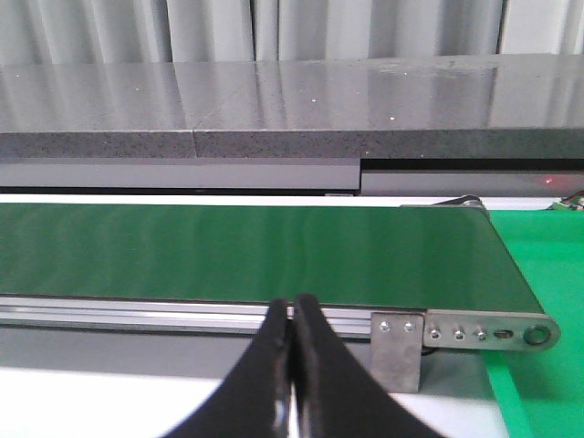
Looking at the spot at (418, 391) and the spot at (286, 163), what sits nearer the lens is the spot at (418, 391).
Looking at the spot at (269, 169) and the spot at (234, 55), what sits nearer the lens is the spot at (269, 169).
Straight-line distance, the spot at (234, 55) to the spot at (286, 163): 53.8cm.
